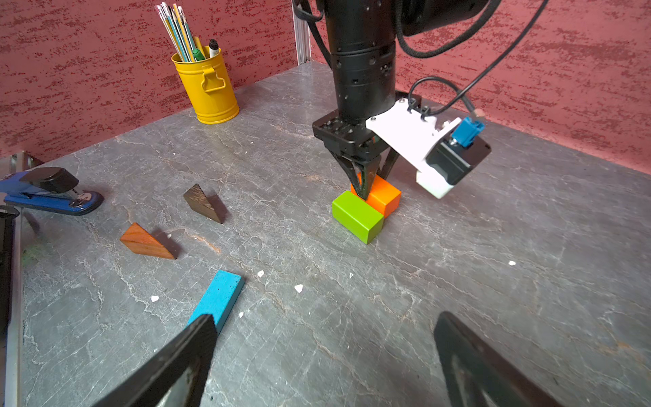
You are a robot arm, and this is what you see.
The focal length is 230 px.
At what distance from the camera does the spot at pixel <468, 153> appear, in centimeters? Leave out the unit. 16.9
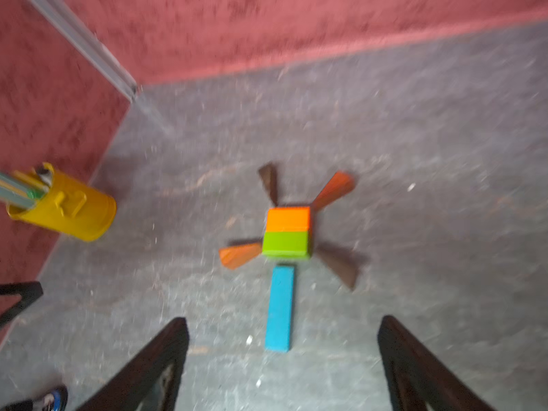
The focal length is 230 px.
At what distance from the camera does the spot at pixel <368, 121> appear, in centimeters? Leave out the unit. 37.5
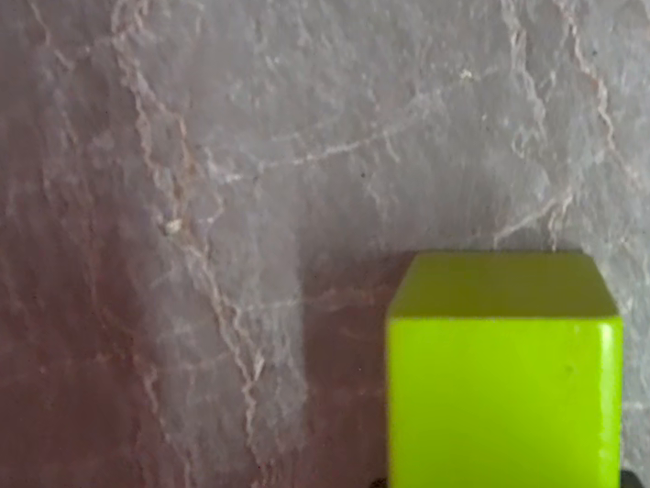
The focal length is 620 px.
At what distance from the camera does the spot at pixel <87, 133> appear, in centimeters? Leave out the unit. 11.8
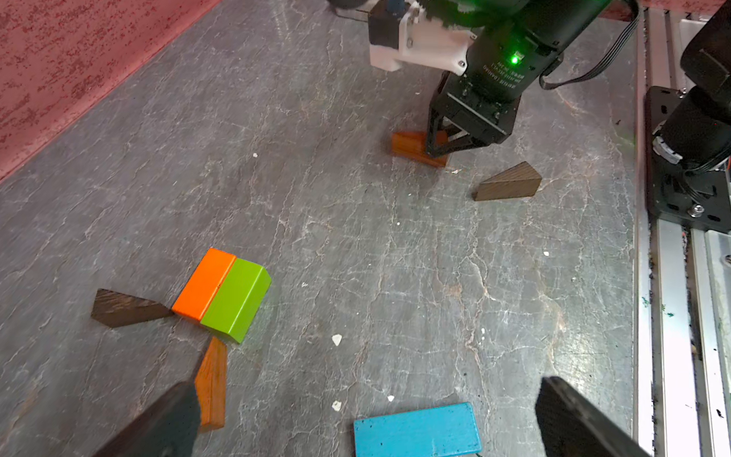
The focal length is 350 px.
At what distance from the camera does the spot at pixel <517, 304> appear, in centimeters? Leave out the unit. 32.1
